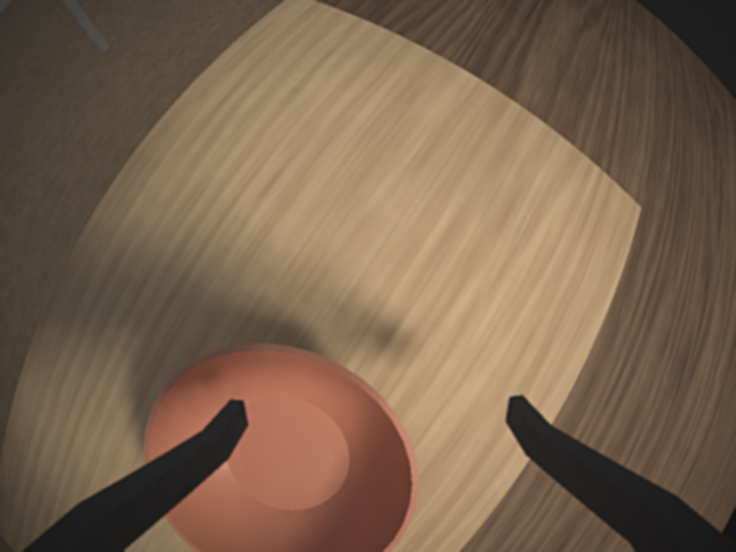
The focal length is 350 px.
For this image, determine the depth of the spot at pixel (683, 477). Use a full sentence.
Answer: Along the camera's viewing axis, the spot at pixel (683, 477) is 17.6 cm out.
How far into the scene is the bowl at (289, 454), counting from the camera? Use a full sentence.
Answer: The distance between the lens and the bowl at (289, 454) is 16.5 cm.
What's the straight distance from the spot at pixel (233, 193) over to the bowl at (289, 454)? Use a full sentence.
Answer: The vector from the spot at pixel (233, 193) to the bowl at (289, 454) has a length of 15.0 cm.
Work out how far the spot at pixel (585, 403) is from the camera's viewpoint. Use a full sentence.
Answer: Along the camera's viewing axis, the spot at pixel (585, 403) is 18.1 cm out.
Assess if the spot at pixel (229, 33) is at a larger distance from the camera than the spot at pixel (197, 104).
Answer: Yes.
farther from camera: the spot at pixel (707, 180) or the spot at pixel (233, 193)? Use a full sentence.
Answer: Looking at the spot at pixel (707, 180) and the spot at pixel (233, 193), the one further back is the spot at pixel (707, 180).
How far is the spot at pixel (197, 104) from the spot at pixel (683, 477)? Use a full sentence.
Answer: The actual distance between the spot at pixel (197, 104) and the spot at pixel (683, 477) is close to 49.2 cm.
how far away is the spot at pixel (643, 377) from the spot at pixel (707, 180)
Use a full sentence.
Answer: From the spot at pixel (707, 180) to the spot at pixel (643, 377) it is 22.2 cm.
